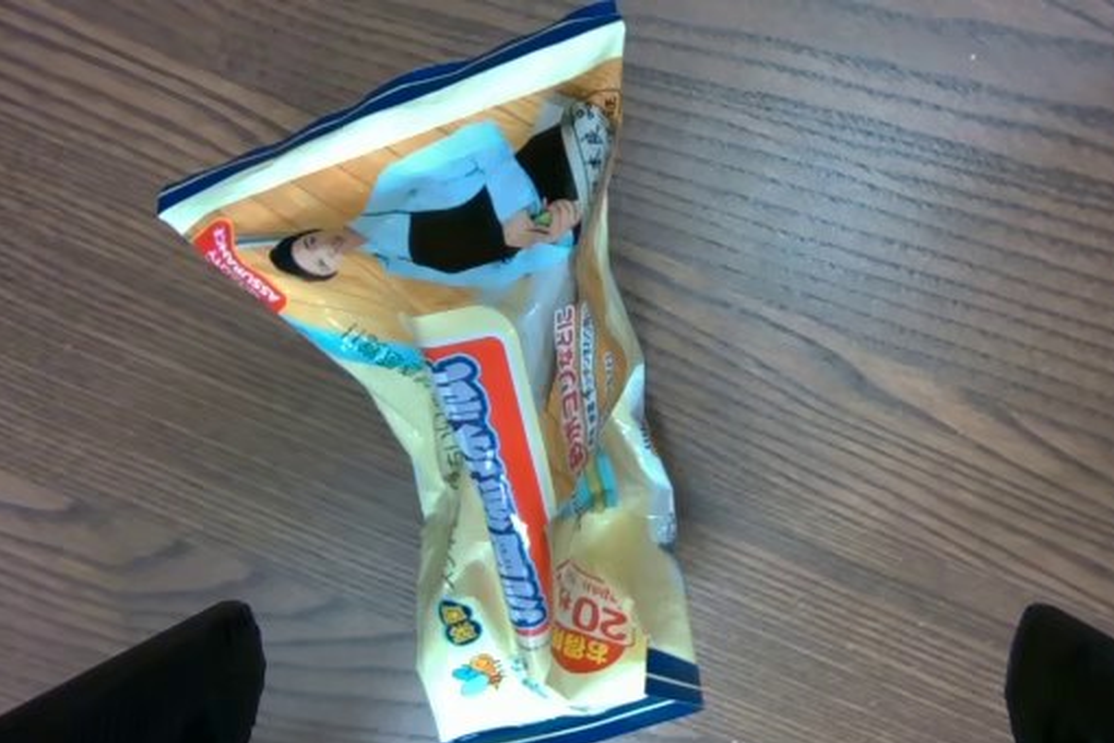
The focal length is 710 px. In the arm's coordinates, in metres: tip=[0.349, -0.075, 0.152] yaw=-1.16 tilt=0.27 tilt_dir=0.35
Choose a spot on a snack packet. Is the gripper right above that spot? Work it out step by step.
Snack packet: at (407, 226)
Going straight down, the gripper lands at: (615, 418)
Error right in the image ≈ -0.052 m
Error up in the image ≈ 0.059 m
Image right, in the arm's axes = (cos(yaw), sin(yaw)) = (cos(-1.16), sin(-1.16)) = (0.399, -0.917)
Image up, in the arm's axes = (-sin(yaw), cos(yaw)) = (0.917, 0.399)
Move = error right * image right + error up * image up = -0.052 * (0.399, -0.917) + 0.059 * (0.917, 0.399) = (0.033, 0.071) m
Goal = tip + move = (0.349, -0.075) + (0.033, 0.071) = (0.382, -0.004) m
Distance to move = sqrt(0.033^2 + 0.071^2) = 0.078 m
Lined up (within 0.02 m)? 0.078 >= 0.02, so no
